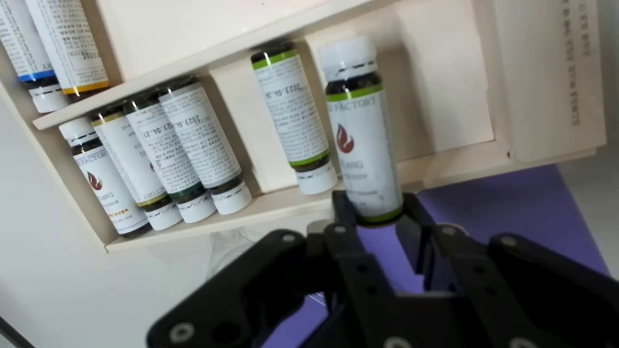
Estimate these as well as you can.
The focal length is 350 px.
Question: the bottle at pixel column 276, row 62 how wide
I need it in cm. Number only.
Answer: 2.3

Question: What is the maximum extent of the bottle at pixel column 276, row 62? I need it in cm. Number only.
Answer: 7.7

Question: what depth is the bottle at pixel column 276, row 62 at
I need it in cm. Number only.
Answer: 16.8

